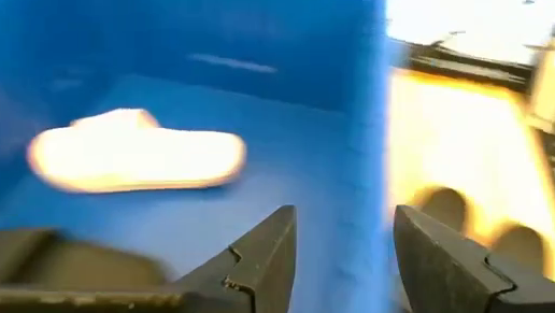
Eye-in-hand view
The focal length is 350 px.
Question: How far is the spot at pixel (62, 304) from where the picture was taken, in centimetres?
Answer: 3.7 cm.

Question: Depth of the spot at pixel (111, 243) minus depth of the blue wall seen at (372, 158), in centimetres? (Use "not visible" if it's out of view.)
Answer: 15.7 cm.

